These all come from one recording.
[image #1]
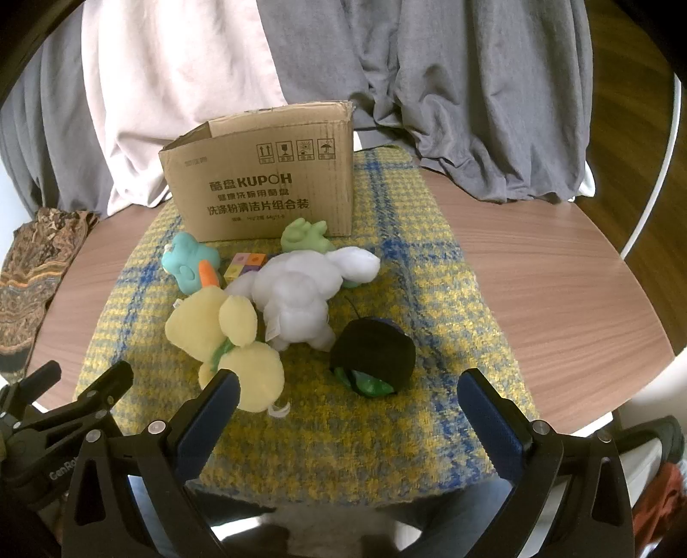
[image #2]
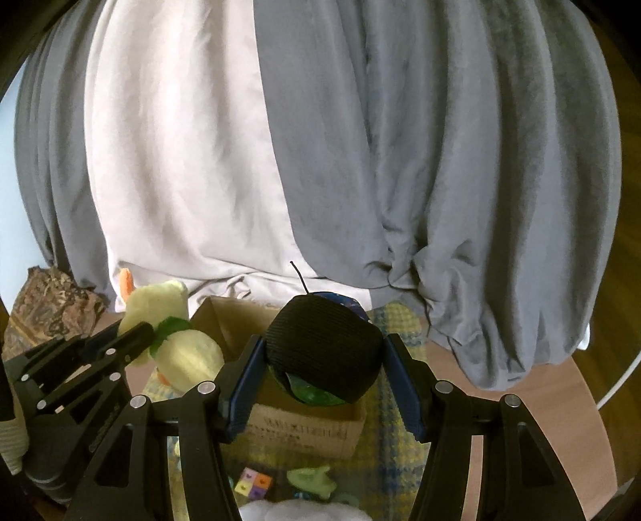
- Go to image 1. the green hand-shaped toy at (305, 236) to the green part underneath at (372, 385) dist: 169 millimetres
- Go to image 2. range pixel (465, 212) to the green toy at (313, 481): 408 millimetres
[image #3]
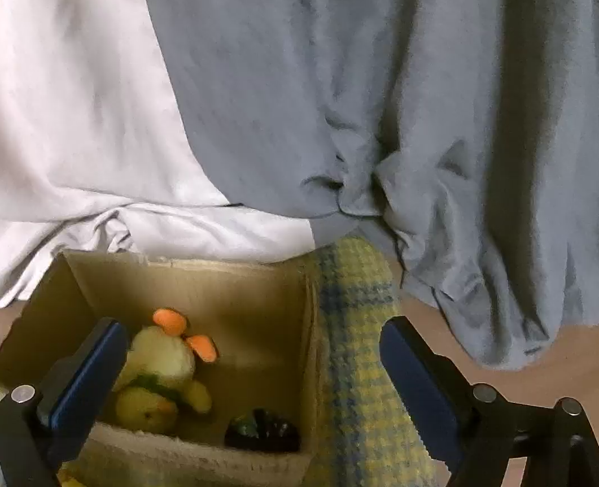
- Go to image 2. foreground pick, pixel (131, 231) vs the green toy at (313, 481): The green toy at (313, 481)
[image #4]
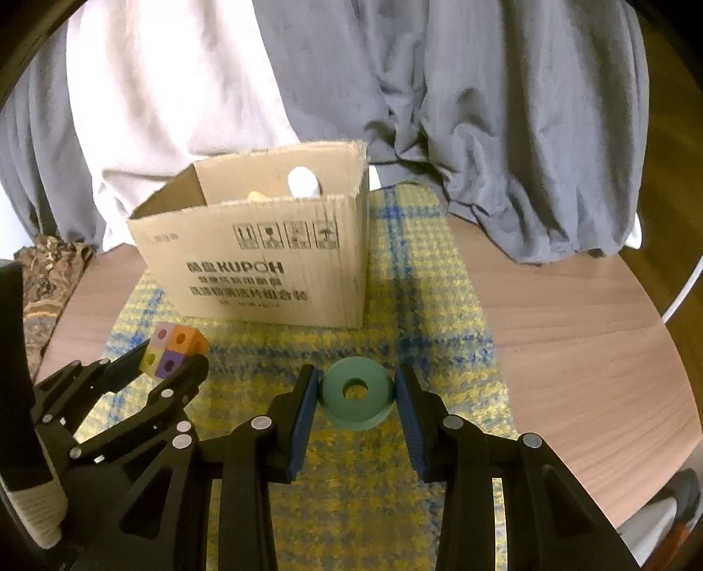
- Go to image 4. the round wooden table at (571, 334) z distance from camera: 258 millimetres
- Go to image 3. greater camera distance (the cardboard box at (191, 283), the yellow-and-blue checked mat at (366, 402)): The yellow-and-blue checked mat
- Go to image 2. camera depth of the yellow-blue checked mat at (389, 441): 286 millimetres
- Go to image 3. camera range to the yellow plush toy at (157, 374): 279 millimetres
